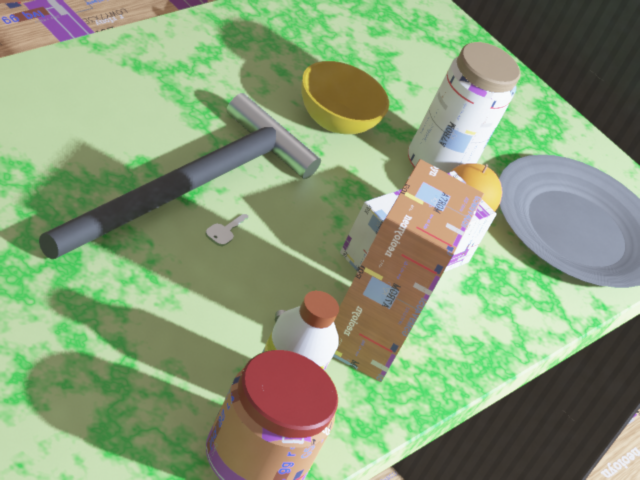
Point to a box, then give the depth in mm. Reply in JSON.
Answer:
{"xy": [403, 268], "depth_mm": 1269}

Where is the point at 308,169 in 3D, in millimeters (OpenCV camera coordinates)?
(-12, -71, 1506)

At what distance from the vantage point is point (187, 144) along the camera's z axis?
1495 millimetres

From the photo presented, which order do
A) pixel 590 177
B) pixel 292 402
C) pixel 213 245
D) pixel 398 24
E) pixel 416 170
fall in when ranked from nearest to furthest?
pixel 292 402 < pixel 416 170 < pixel 213 245 < pixel 590 177 < pixel 398 24

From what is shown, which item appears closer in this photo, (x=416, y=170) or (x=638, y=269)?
(x=416, y=170)

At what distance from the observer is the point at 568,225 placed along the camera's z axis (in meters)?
1.606

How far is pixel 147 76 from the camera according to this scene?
1550 millimetres

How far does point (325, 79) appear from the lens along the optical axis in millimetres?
1615

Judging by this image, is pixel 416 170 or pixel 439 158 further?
pixel 439 158

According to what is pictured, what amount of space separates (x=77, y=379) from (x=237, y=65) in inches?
19.54

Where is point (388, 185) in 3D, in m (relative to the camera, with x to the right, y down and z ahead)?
(0.071, -0.056, 1.557)

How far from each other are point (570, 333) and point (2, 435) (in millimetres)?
591

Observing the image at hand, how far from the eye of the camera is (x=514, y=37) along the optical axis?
1.888 m

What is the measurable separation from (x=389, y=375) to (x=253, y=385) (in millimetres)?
228

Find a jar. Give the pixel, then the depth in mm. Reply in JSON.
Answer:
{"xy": [466, 107], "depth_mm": 1513}

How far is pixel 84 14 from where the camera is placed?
9.295ft

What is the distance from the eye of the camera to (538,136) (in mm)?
1713

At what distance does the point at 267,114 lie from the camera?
1530 mm

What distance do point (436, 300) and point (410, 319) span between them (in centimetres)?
16.2
